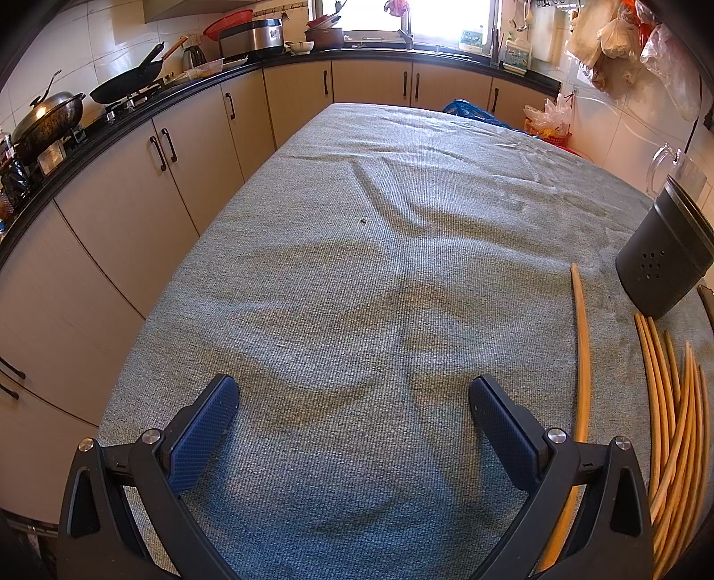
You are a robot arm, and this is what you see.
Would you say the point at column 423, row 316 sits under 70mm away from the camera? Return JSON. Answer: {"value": false}
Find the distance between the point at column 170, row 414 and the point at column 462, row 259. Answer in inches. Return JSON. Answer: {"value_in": 7.1}
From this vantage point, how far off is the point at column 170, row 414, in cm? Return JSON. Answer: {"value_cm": 9.9}
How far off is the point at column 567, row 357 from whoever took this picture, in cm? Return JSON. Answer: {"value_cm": 11.6}
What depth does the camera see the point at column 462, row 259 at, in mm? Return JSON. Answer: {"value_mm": 157}
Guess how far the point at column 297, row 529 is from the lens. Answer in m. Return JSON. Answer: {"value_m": 0.075}
